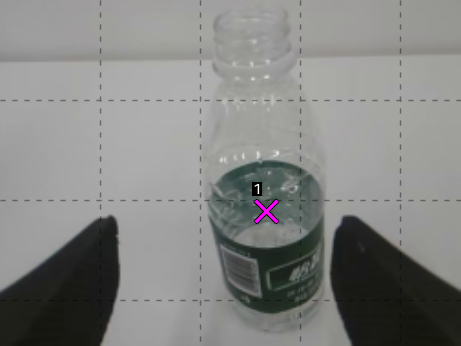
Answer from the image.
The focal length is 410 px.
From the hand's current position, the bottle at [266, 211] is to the right.
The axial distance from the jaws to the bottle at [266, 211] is 2 inches.
